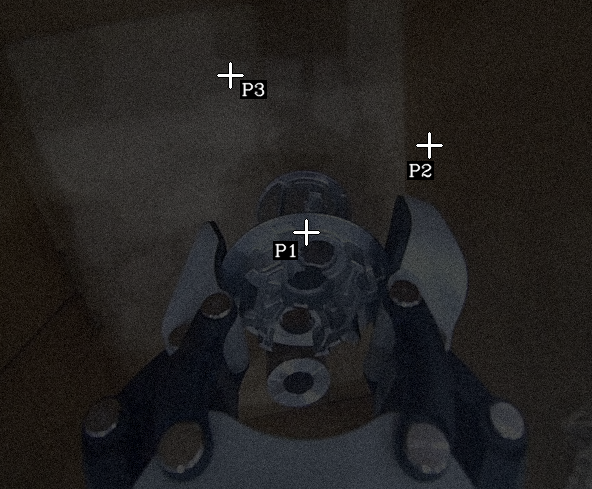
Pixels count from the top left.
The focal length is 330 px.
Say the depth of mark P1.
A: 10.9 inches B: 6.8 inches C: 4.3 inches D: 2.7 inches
C
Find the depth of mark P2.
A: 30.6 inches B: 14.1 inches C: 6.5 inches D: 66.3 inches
C
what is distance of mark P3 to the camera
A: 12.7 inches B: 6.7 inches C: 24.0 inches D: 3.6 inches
B
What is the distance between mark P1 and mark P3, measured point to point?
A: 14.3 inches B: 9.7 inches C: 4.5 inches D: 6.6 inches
C
